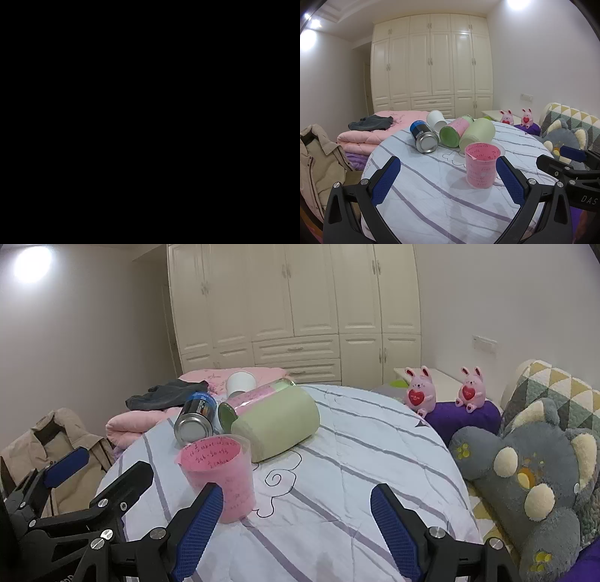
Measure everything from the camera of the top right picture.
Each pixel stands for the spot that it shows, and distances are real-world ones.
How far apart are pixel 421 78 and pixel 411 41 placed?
77.9 cm

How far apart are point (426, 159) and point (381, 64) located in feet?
7.344

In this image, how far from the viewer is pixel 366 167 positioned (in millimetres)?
225

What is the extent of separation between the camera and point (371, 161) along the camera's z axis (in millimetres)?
248

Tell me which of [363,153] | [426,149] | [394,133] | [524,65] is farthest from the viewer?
[524,65]

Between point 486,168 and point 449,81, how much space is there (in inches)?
78.97

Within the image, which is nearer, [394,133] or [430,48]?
[394,133]

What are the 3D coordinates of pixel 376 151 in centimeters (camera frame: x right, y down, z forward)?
(-22.1, 8.7, 30.0)

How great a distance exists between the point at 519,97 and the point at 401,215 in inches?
67.80

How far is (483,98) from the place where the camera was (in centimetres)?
214.5

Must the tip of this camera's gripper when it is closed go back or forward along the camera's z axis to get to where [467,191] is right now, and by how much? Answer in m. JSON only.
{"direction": "forward", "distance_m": 0.041}

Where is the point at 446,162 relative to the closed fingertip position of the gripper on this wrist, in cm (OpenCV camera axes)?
(-0.1, 5.5, 12.7)

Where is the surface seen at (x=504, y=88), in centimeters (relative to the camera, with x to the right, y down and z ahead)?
(95.7, -58.7, 171.9)

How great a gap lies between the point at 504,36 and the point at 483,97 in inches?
49.39

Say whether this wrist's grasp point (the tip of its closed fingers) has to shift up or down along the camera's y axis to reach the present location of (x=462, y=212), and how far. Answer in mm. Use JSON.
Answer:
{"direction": "down", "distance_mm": 95}

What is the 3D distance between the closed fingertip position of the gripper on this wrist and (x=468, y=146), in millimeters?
75

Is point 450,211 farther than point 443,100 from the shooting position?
No

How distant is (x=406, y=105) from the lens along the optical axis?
201.8 centimetres

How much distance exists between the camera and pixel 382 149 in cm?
31.3

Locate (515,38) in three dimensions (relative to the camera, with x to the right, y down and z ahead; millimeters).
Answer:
(978, -1217, 1104)

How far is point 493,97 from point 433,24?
1.884 meters

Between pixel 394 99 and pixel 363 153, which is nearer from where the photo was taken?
pixel 363 153

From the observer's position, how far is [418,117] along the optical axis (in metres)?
1.327

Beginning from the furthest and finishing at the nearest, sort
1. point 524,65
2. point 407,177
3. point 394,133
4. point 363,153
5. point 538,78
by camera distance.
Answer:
point 524,65, point 538,78, point 363,153, point 394,133, point 407,177

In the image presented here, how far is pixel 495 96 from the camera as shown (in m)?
2.066

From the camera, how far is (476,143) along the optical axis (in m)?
0.205

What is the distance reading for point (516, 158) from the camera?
0.243 metres
